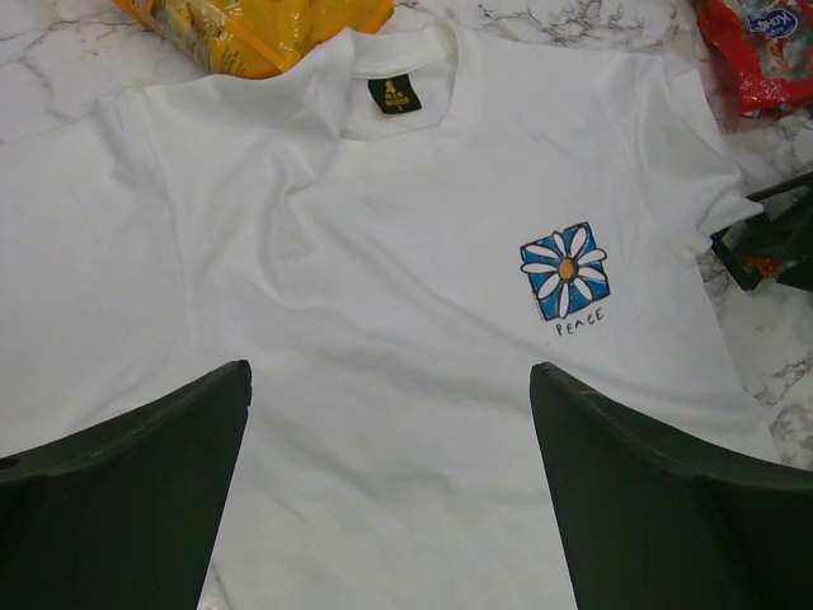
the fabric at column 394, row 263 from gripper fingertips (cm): 23.5
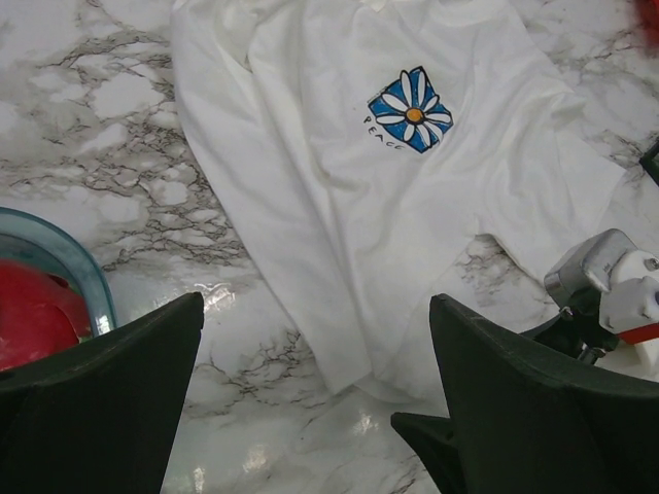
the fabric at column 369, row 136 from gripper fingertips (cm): 26.9
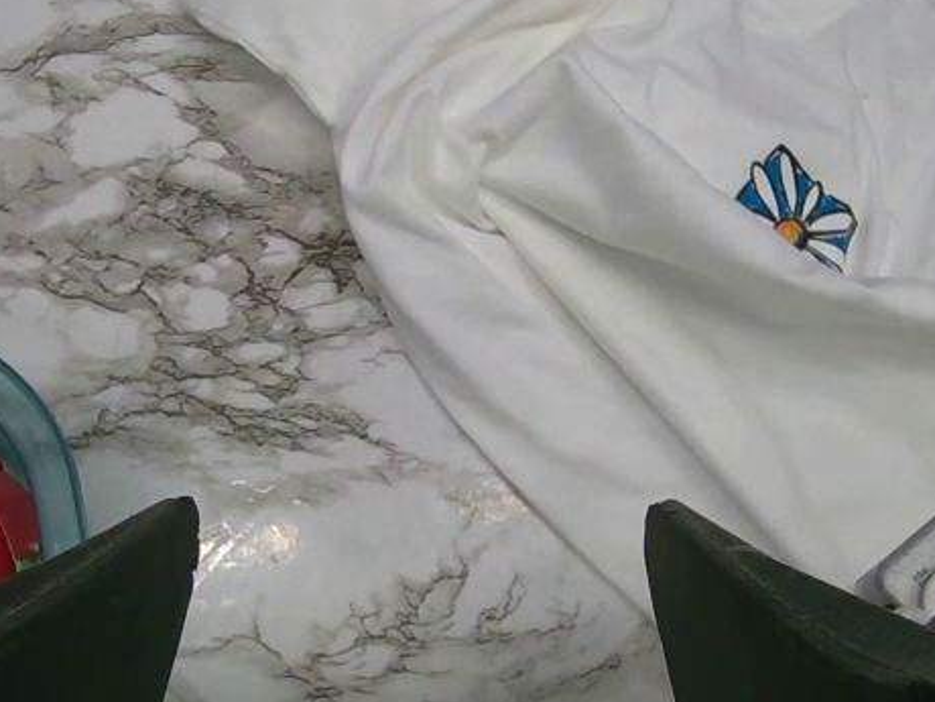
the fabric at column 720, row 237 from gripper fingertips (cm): 26.7
